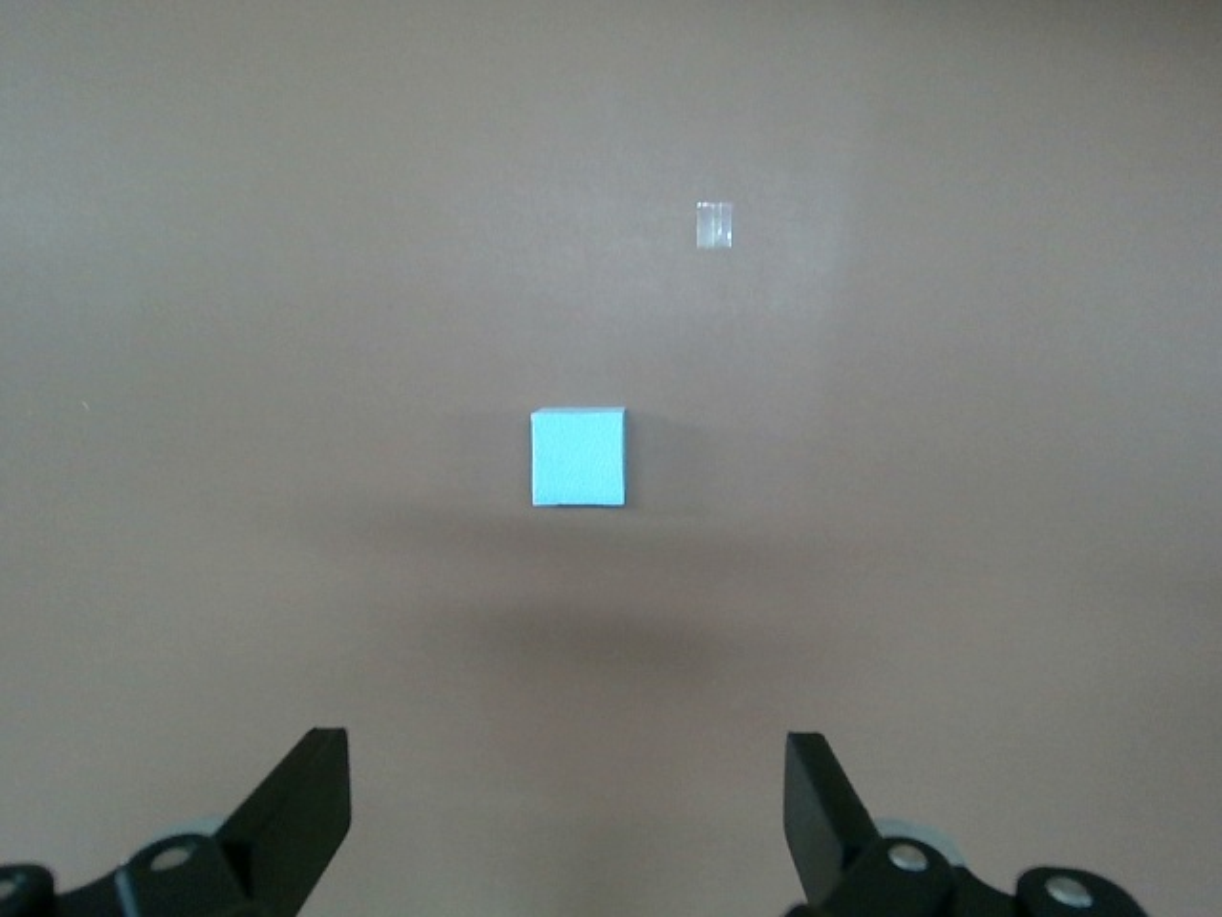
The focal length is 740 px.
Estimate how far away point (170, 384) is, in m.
0.53
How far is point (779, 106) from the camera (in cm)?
48.6
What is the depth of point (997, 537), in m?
0.53
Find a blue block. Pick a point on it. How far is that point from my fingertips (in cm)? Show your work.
Where the fingertips would meet: at (570, 746), depth: about 16.4 cm
Blue block: at (579, 469), depth: about 48.2 cm
Ahead = object depth - fingertip depth = 48.2 - 16.4 = 31.8 cm
Right of the fingertips: about -1.4 cm
Down from the fingertips: about -6.1 cm
Total distance = sqrt(ahead^2 + right^2 + down^2) = sqrt(31.8^2 + (-1.4)^2 + (-6.1)^2) = 32.4 cm
